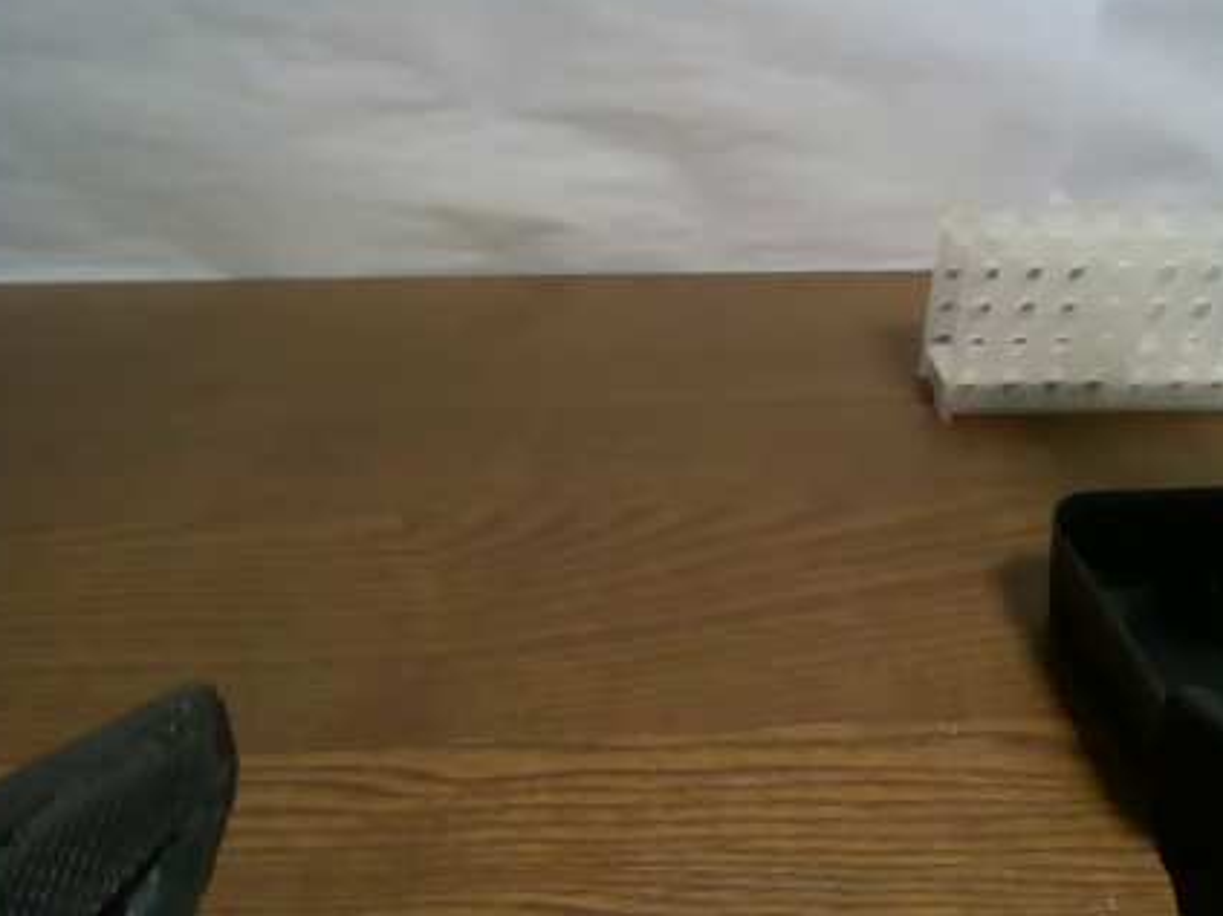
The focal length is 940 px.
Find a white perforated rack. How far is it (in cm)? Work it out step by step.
Pixel: (1103, 310)
Edges: (1122, 211), (1124, 408)
Size in pixels = √((1124 - 1122)² + (408 - 211)²) = 197 px
True size ≈ 10.0 cm
Distance from the camera = focal length × true size / size in pixels = 940 × 10.0 / 197 = 47.7 cm
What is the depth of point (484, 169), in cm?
60.1
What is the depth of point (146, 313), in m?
0.586
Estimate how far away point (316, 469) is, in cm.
44.3
